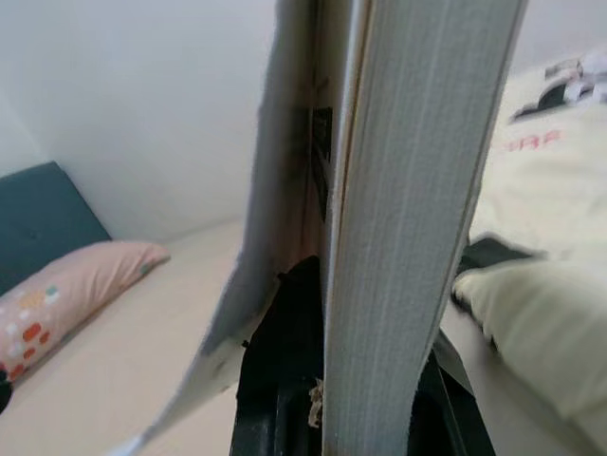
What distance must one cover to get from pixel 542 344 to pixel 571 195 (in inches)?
8.05

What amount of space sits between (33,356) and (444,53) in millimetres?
1019

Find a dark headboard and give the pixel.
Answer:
[44,208]

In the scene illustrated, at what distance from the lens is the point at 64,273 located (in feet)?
3.13

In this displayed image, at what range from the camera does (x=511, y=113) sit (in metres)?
0.64

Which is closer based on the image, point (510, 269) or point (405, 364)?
point (405, 364)

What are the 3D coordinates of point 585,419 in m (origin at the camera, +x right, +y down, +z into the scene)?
(0.137, 0.095, 0.188)

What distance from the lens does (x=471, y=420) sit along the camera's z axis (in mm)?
64

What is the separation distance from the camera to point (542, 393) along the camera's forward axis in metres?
0.22

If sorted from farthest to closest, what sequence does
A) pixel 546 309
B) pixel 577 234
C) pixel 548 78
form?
pixel 548 78 → pixel 577 234 → pixel 546 309

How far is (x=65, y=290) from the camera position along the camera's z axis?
35.59 inches

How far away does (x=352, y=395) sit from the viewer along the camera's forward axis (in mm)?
60

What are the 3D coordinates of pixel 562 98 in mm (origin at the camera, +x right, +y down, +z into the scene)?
(402, -192, 597)

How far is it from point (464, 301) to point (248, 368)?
0.30 metres

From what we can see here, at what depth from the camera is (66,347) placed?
32.89 inches

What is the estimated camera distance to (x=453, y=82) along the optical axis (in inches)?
2.06

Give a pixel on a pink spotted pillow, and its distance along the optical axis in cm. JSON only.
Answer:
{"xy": [66, 295], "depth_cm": 89.7}

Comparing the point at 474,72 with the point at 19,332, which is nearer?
the point at 474,72

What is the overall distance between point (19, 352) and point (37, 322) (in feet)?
0.21
